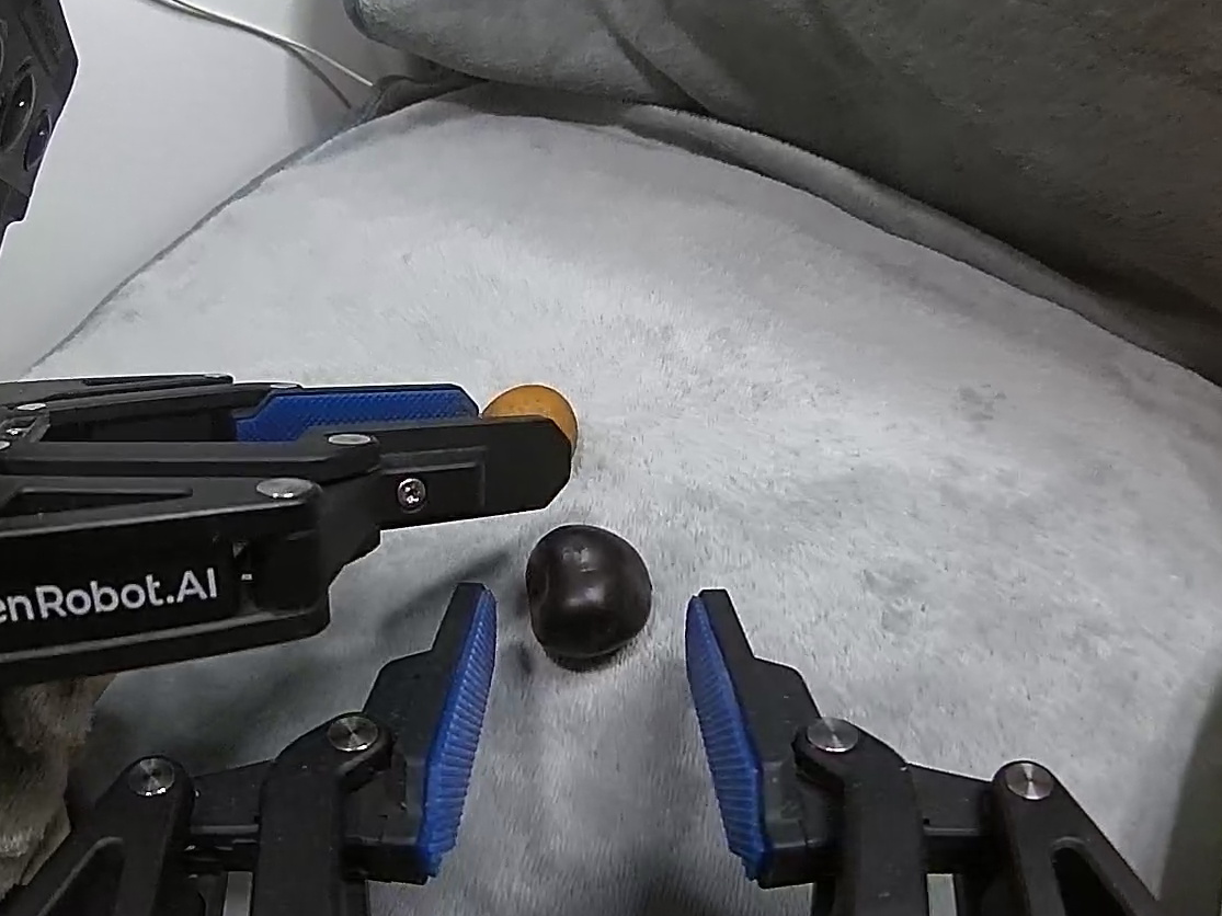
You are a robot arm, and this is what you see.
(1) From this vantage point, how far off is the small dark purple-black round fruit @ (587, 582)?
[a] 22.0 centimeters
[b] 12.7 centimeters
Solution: b
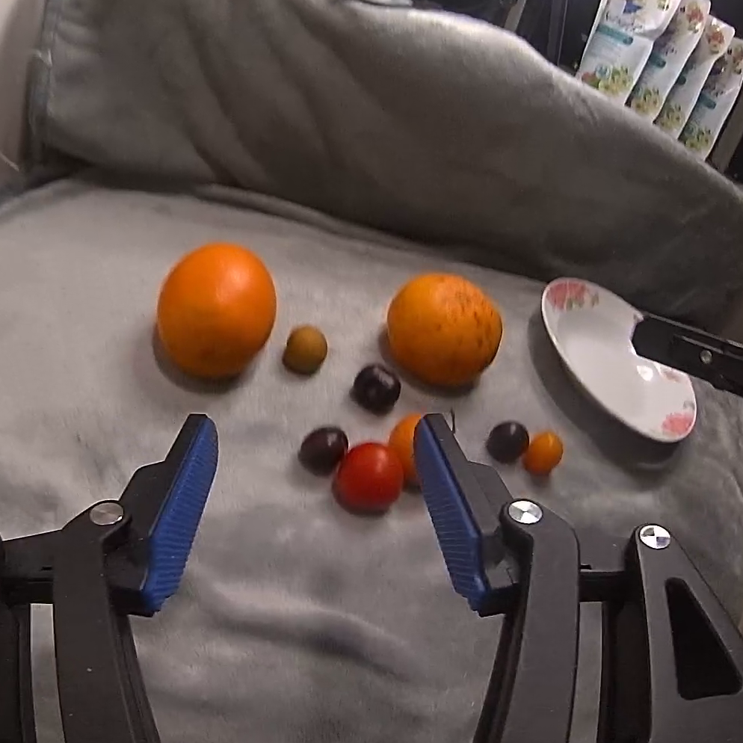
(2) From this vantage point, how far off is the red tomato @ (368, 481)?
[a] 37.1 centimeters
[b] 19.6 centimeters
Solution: b
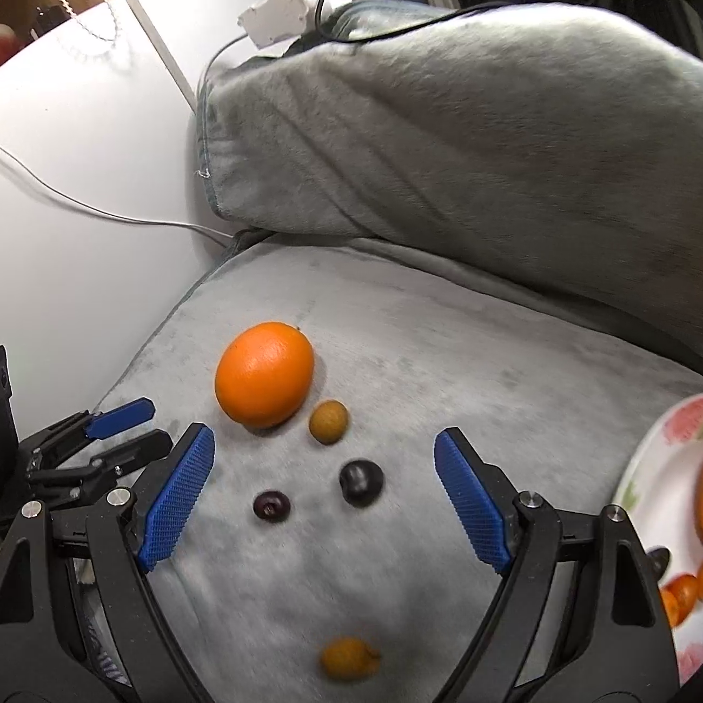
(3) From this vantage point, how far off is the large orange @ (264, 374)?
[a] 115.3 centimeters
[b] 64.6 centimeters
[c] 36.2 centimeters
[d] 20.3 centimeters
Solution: d
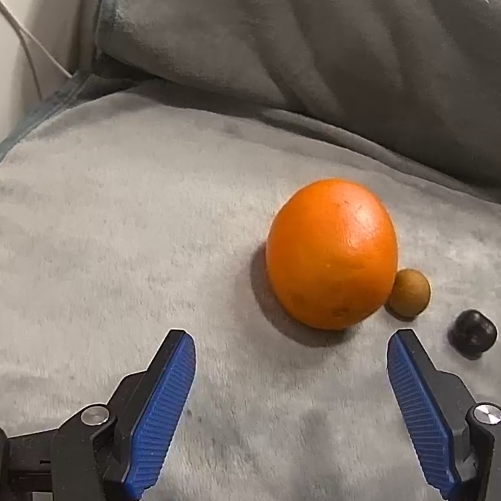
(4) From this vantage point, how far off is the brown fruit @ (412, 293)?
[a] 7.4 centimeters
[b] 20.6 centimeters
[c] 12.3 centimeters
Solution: b
